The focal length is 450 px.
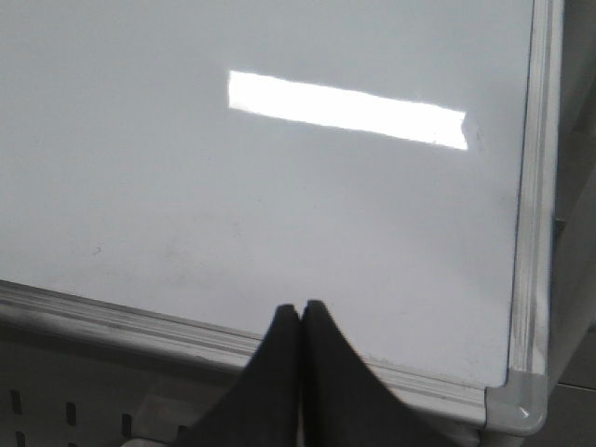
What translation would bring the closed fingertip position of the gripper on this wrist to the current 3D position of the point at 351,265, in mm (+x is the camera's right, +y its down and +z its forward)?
(27, -3, 132)

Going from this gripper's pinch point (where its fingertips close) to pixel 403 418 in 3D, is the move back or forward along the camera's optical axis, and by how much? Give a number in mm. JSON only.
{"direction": "back", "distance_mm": 50}

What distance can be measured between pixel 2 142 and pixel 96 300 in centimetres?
10.7

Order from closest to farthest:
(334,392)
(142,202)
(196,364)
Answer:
1. (334,392)
2. (196,364)
3. (142,202)

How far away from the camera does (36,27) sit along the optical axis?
0.905 ft

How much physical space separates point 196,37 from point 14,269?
0.543 feet

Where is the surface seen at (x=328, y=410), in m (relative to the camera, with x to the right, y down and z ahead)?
(0.004, 0.030, 0.070)

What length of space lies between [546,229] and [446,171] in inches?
2.50

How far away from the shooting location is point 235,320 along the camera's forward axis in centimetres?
23.9

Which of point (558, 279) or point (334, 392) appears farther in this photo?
point (558, 279)

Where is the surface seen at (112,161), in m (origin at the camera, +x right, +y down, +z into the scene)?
(-0.107, -0.029, 0.258)

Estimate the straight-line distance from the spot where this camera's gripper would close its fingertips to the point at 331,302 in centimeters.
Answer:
12.8

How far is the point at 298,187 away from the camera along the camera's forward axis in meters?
0.258

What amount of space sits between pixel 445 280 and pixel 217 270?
0.407 feet

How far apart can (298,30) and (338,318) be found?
0.174 metres

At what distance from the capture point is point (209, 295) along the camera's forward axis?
0.242m

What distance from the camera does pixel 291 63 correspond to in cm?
27.6

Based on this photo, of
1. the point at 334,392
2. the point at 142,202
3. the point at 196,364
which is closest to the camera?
the point at 334,392

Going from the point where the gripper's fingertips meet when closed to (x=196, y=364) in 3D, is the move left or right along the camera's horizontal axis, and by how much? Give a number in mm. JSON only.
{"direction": "left", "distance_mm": 54}

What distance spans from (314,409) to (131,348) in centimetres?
17.6

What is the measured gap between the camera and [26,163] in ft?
0.840

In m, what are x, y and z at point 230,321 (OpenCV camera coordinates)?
(-0.037, 0.056, 0.239)

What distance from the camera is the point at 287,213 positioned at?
0.254 metres

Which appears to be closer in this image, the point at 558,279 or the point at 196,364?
the point at 196,364

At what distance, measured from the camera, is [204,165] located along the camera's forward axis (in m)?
0.259

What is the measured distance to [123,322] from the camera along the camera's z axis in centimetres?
23.4

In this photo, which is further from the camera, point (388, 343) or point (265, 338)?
point (388, 343)
